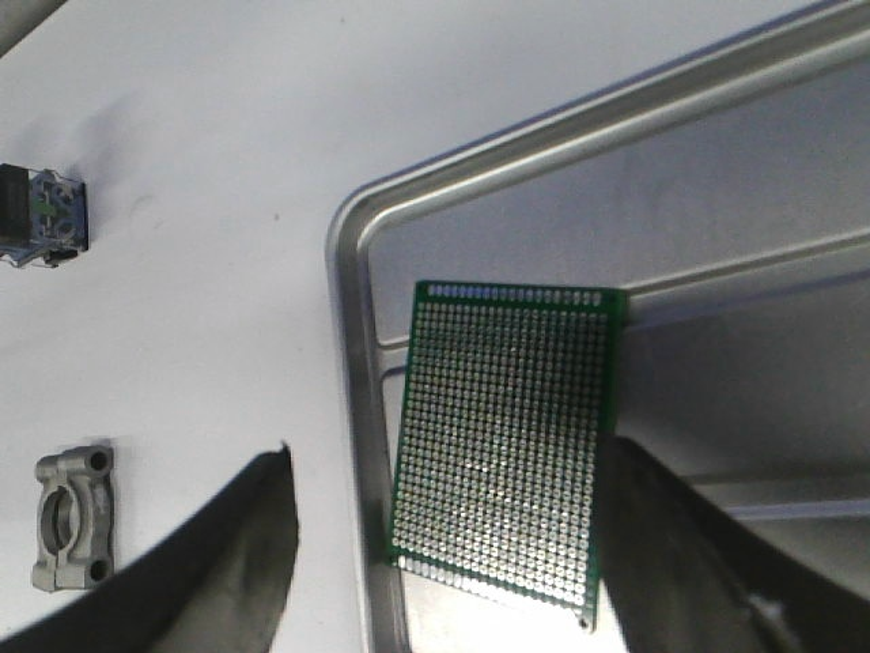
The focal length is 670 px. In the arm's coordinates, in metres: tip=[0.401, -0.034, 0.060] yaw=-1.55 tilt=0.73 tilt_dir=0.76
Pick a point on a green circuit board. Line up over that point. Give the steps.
Green circuit board: pixel (509, 404)
Where the gripper would land: (565, 470)
Gap right in the image ~ -0.014 m
Gap up in the image ~ 0.015 m
Image right, in the arm's axes = (cos(yaw), sin(yaw)) = (cos(-1.55), sin(-1.55)) = (0.021, -1.000)
Image up, in the arm's axes = (-sin(yaw), cos(yaw)) = (1.000, 0.021)
Move = gap right * image right + gap up * image up = -0.014 * (0.021, -1.000) + 0.015 * (1.000, 0.021) = (0.015, 0.014) m
Goal = tip + move = (0.401, -0.034) + (0.015, 0.014) = (0.416, -0.020) m
Length of the move = sqrt(0.015**2 + 0.014**2) = 0.021 m
Lined up already (within 0.02 m)? 0.021 >= 0.02, so no
